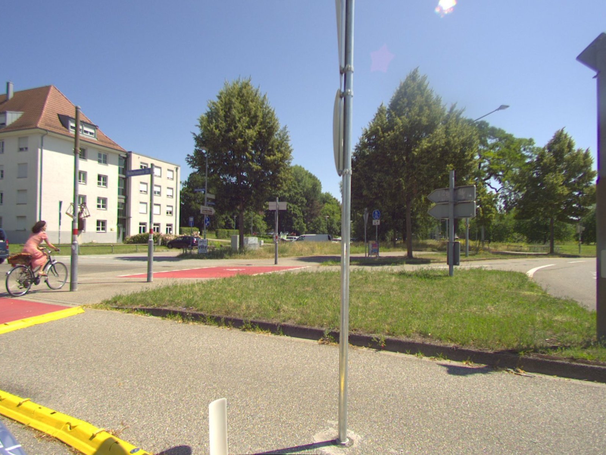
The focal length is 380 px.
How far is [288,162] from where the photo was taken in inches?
1037

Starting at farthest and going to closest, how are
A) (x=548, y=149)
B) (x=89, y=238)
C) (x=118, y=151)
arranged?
(x=118, y=151)
(x=89, y=238)
(x=548, y=149)

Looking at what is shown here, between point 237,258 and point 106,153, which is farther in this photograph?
point 106,153

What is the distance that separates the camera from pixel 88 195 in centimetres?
4315

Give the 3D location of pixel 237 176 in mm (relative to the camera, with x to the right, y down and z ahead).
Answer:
(-4564, -3427, 25968)

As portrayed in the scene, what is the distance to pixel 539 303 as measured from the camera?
7.48 metres

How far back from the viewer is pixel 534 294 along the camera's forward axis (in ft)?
28.3

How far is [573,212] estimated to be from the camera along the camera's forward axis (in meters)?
36.1

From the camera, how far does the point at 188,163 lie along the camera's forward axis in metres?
24.8

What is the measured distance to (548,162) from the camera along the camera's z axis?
1379 inches

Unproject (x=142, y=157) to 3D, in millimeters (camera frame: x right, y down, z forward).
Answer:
(-22427, -9526, 51561)

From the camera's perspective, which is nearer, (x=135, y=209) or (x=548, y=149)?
(x=548, y=149)

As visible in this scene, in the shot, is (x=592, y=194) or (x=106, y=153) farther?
(x=106, y=153)

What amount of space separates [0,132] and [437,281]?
46784mm

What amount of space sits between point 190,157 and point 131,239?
2449cm

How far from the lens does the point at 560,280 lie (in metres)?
13.2

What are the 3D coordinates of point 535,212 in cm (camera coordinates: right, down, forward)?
(2209, -137, 3738)

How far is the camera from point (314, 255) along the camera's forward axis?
27.9 metres

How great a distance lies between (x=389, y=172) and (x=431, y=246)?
18884 millimetres

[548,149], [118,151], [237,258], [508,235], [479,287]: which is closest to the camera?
[479,287]

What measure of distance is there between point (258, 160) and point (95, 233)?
94.9 ft

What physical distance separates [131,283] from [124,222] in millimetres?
43171

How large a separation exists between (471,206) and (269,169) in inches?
639
